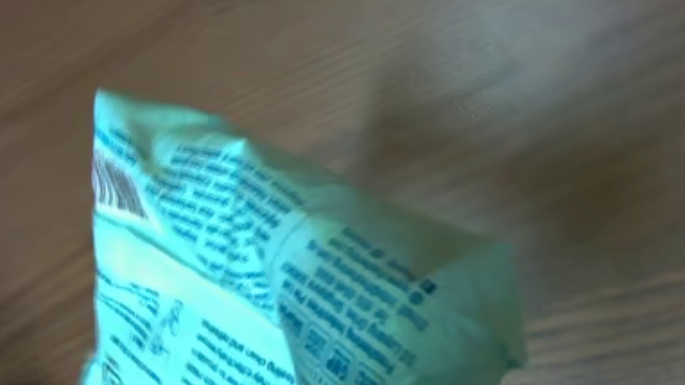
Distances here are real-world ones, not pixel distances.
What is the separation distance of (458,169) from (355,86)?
0.217ft

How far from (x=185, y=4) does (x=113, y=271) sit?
228mm

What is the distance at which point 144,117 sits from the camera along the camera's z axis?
0.405ft

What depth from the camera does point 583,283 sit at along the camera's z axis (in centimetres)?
27.3

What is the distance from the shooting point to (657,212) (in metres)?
0.258

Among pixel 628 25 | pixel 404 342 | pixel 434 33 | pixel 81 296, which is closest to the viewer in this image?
pixel 404 342

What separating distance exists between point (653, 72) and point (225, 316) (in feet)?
0.746

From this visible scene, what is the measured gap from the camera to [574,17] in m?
0.258

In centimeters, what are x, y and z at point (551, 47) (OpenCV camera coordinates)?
(9.6, -6.6, 26.3)

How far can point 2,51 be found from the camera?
0.368 m

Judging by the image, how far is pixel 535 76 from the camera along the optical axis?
10.52 inches

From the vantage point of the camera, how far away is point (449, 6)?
27.6cm

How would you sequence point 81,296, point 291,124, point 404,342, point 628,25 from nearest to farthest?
point 404,342 < point 628,25 < point 291,124 < point 81,296

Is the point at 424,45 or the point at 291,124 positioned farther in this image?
the point at 291,124

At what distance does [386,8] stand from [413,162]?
76mm

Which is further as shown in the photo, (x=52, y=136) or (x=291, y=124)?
(x=52, y=136)

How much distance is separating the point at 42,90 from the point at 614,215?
33.1 cm

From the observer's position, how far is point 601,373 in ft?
0.906

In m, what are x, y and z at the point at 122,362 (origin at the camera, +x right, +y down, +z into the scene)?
(-0.049, 0.038, 0.132)

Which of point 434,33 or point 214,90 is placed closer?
point 434,33

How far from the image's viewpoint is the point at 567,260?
27.4cm

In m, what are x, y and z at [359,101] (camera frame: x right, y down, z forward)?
(0.009, -0.046, 0.297)

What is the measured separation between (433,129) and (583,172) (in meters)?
0.074
